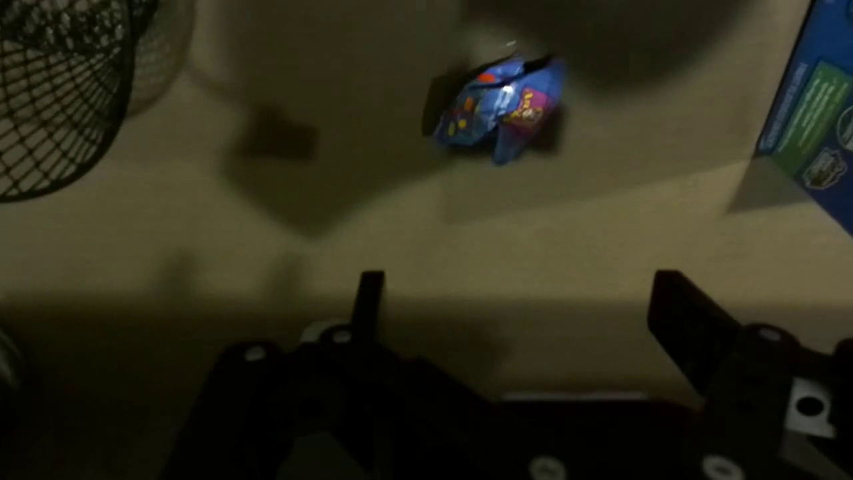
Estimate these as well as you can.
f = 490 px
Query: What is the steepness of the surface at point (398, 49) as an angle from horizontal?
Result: 0°
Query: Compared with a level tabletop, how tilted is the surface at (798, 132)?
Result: 83°
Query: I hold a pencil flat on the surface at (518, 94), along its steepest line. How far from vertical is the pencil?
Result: 77°
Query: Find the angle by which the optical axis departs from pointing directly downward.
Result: 40°
